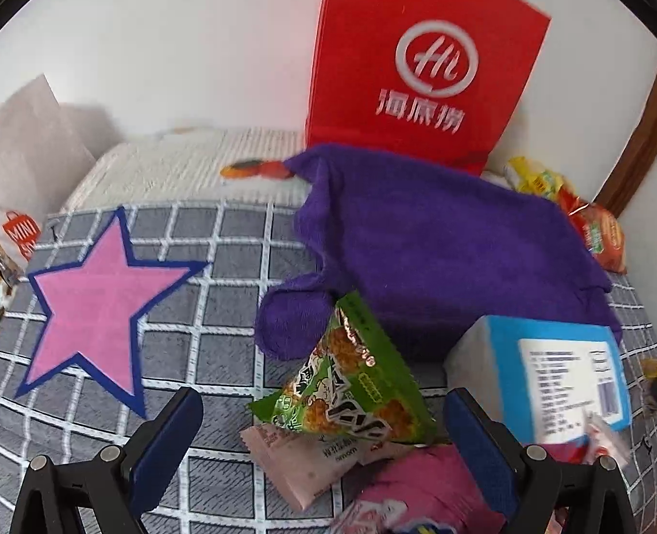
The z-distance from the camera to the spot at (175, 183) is 10.8 inches.
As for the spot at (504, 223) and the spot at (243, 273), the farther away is the spot at (504, 223).
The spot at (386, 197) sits 11.4 inches from the camera.
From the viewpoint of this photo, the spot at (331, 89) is 10.2 inches away.
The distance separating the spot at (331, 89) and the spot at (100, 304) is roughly 11.0 inches.
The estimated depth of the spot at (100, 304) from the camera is 6.8 inches.
